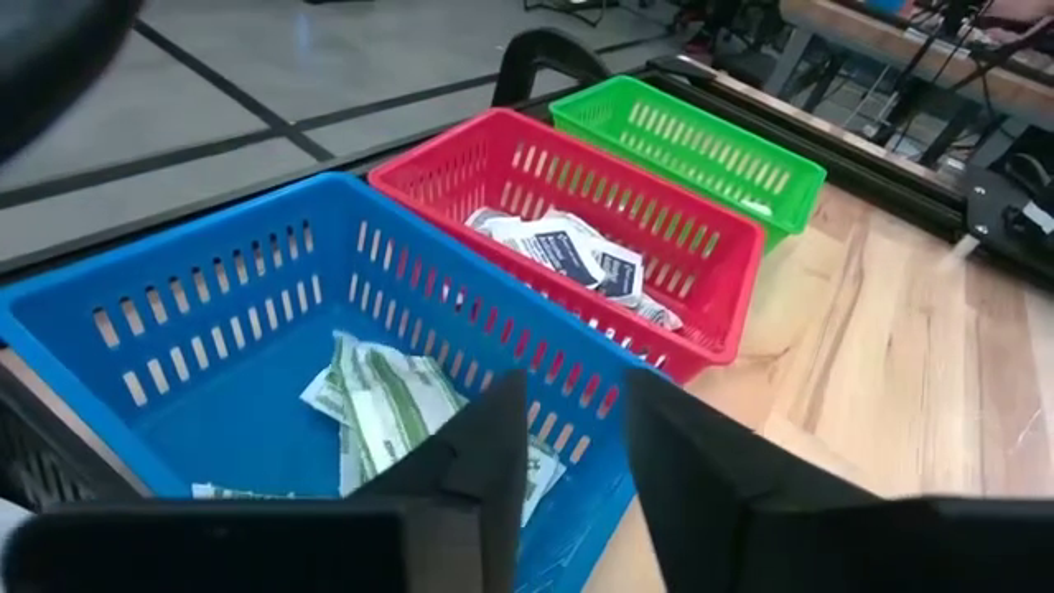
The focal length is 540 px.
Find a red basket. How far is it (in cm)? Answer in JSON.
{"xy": [503, 163], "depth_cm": 29.8}
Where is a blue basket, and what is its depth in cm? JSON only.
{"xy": [170, 331], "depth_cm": 17.1}
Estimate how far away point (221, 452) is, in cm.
17.2
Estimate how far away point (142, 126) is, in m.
1.750
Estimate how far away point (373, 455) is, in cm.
17.7
